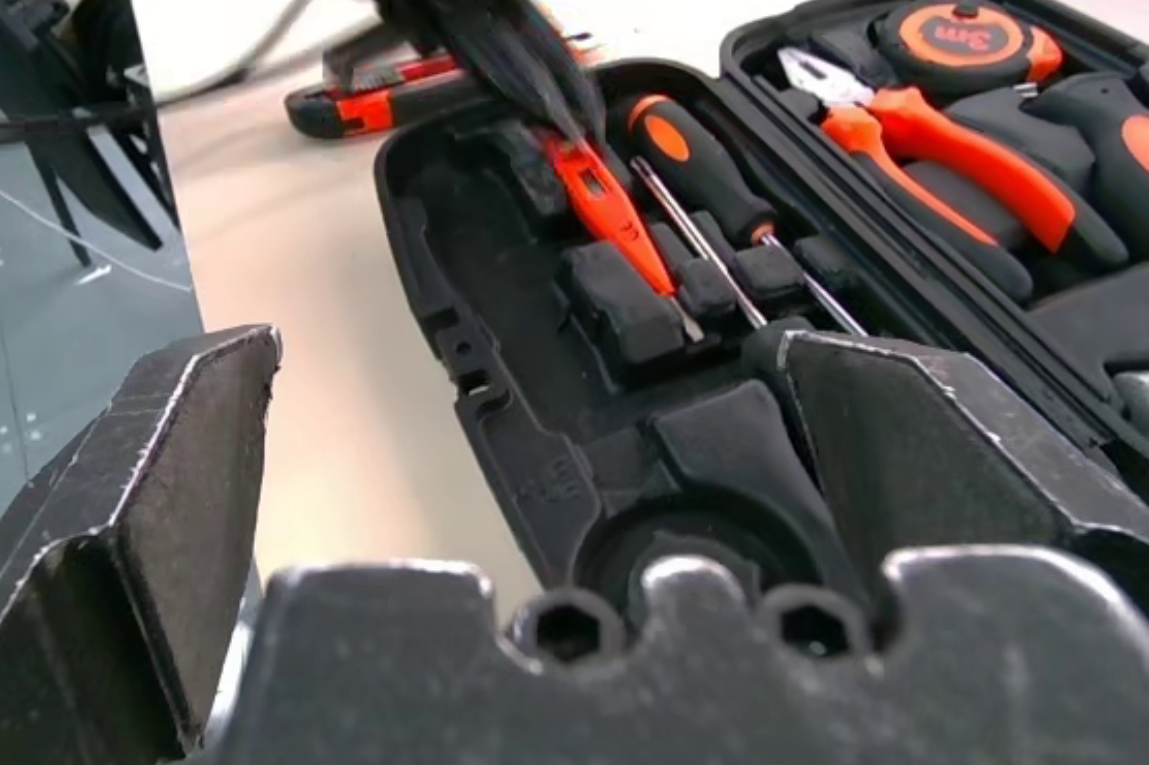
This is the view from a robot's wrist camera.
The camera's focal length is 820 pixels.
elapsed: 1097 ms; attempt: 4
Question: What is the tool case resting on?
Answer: A light-coloured tabletop.

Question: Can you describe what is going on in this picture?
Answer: An open black tool case holds several orange and black hand tools, including pliers, screwdrivers and a tape measure. Dark gripper jaws fill the foreground, and another dark gripper or tool reaches in from the top toward the slim orange screwdriver. Another orange and black tool lies outside the case.

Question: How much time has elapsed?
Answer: 1097 ms

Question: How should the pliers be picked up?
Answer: Grasp them by the padded handles.

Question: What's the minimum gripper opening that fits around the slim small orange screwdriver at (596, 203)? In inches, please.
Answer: 0.7

